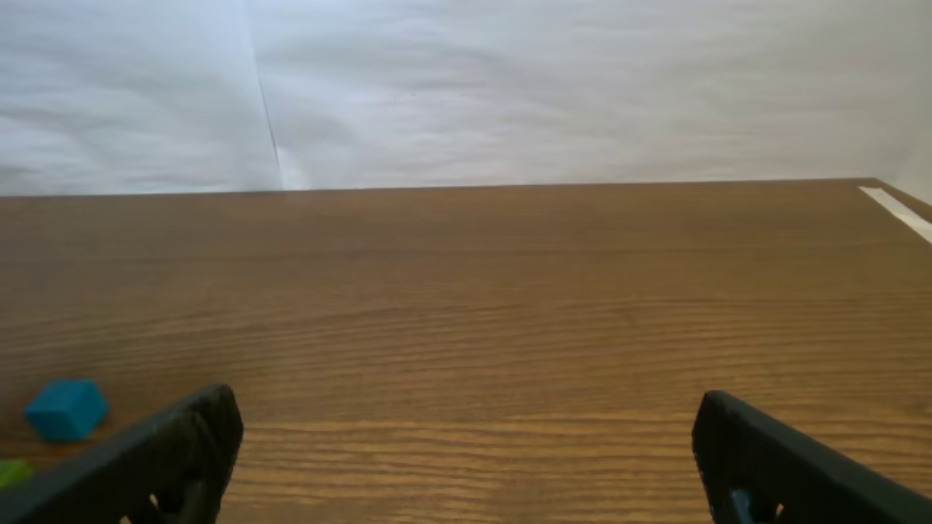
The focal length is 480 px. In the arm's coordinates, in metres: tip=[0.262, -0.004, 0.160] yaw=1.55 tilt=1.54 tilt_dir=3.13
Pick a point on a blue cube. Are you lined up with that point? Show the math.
Blue cube: at (66, 411)
Spot straight below the gripper: below the image
Offset right in the image ~ -0.251 m
Offset up in the image ~ 0.131 m
Image right, in the arm's axes = (cos(yaw), sin(yaw)) = (cos(1.55), sin(1.55)) = (0.021, 1.000)
Image up, in the arm's axes = (-sin(yaw), cos(yaw)) = (-1.000, 0.021)
Move = offset right * image right + offset up * image up = -0.251 * (0.021, 1.000) + 0.131 * (-1.000, 0.021) = (-0.136, -0.248) m
Target = tip + move = (0.262, -0.004) + (-0.136, -0.248) = (0.126, -0.252) m
Length of the move = sqrt((-0.136)**2 + (-0.248)**2) = 0.283 m
Lined up (within 0.02 m)? 0.283 >= 0.02, so no
